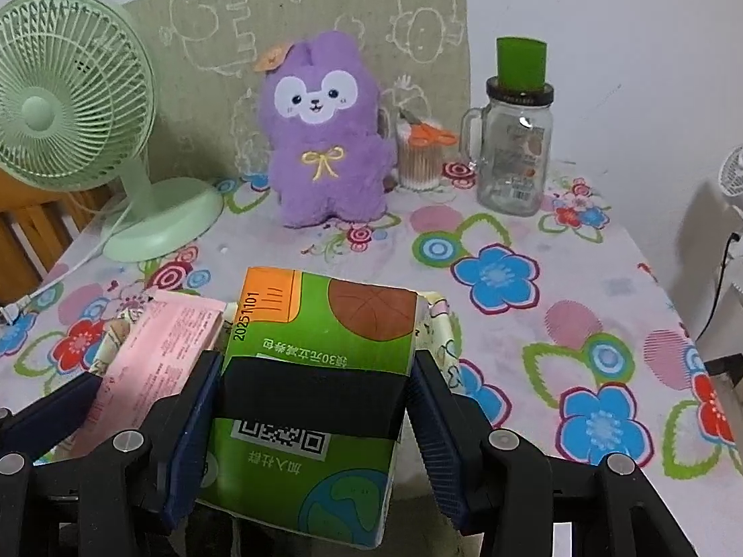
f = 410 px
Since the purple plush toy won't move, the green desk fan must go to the right in the image to meet it.
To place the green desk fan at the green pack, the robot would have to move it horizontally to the right in the image.
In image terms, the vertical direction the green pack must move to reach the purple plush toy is up.
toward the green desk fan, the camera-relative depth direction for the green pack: farther
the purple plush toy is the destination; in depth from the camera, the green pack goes farther
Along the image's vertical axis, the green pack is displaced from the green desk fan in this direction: down.
